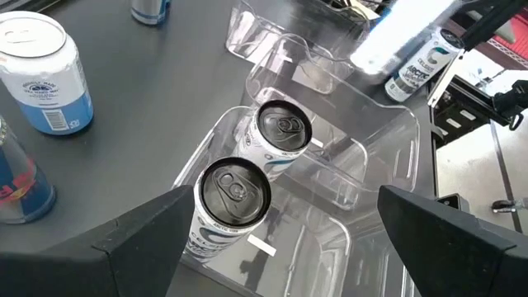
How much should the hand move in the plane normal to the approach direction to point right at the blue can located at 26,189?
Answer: Move 21.9cm left and 5.5cm down.
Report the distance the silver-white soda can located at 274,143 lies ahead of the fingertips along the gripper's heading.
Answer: 11.7cm along the approach axis.
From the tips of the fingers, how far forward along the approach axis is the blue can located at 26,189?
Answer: 10.8cm more.
